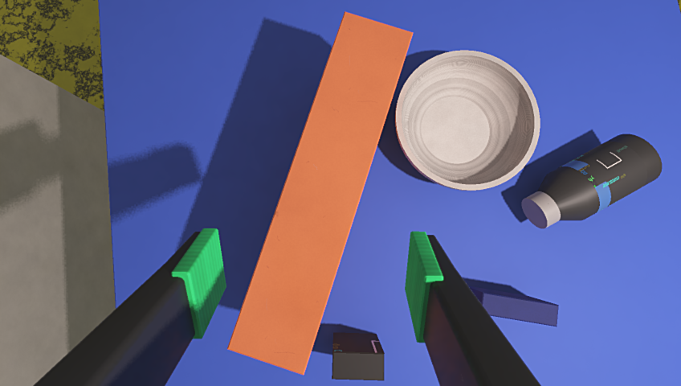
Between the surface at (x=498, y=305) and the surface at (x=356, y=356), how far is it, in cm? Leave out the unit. 12
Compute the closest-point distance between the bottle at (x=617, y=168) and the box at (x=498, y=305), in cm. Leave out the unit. 6
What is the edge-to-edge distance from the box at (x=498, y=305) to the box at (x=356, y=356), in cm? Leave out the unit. 8
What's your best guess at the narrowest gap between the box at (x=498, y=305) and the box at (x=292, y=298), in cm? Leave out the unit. 12
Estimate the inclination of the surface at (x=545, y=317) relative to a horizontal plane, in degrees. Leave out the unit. 0
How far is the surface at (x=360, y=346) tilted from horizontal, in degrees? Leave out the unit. 90
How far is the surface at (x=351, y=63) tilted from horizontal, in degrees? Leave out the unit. 0
